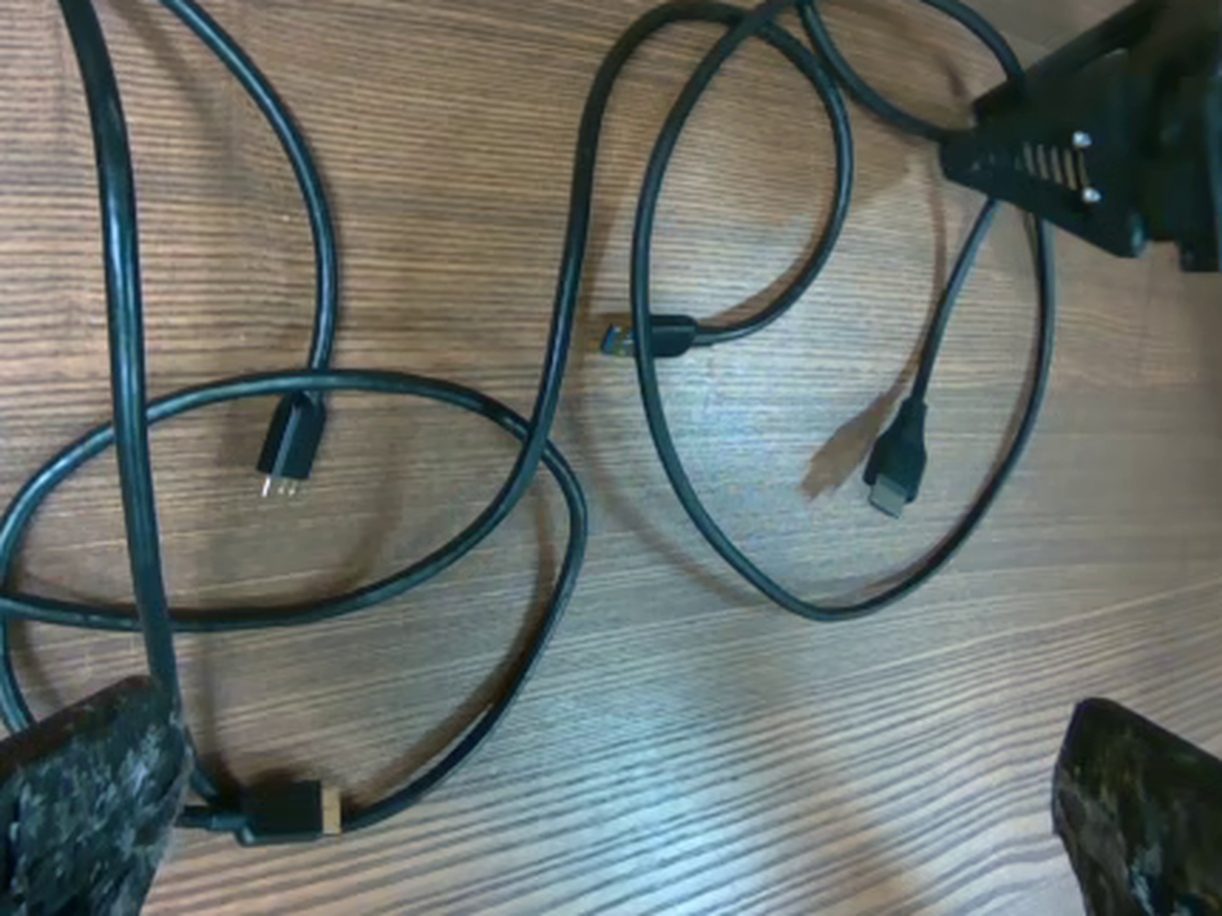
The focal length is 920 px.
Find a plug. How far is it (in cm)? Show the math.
Pixel: (897, 460)
Edge pixels: (881, 510), (918, 400)
Span in pixels = sqrt((918 - 881)**2 + (510 - 400)**2) = 116 px
Physical span ~ 4.7 cm
Distance from the camera = focal length * physical span / span in pixels = 920 * 4.7 / 116 = 37.3 cm
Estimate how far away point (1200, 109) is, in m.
0.262
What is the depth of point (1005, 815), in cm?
45.7
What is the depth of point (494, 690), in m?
0.290
